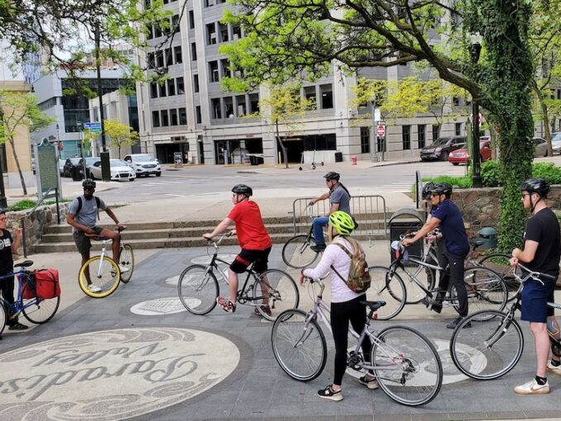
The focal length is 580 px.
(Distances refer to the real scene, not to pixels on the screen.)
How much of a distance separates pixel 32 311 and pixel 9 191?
960 inches

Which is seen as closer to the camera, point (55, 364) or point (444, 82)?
point (55, 364)

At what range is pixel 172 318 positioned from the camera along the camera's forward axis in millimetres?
8534

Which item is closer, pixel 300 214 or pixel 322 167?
pixel 300 214

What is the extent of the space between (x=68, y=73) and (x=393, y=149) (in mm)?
40762

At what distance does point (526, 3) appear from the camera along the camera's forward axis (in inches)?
355

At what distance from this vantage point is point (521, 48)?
941 centimetres

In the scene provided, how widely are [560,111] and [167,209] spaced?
34030 millimetres

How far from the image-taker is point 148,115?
2593 inches

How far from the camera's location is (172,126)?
63.7 metres

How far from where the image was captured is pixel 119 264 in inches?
421

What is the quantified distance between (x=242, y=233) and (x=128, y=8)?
780 centimetres

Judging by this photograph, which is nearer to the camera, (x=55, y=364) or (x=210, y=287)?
(x=55, y=364)

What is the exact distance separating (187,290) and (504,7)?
22.1 ft

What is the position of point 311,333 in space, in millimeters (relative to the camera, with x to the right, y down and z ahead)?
(315, 1246, 5855)

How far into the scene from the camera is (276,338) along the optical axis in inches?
242

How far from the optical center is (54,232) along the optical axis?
15.5 m

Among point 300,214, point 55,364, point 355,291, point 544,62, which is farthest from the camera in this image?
point 544,62

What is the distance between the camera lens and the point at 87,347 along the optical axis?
7.46 m

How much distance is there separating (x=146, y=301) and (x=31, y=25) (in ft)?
24.3

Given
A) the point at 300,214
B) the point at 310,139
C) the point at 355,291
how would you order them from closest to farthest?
the point at 355,291 < the point at 300,214 < the point at 310,139

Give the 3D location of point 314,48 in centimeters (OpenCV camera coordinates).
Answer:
(82, -388, 1384)

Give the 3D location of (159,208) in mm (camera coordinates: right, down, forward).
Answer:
(-3930, -68, 19102)
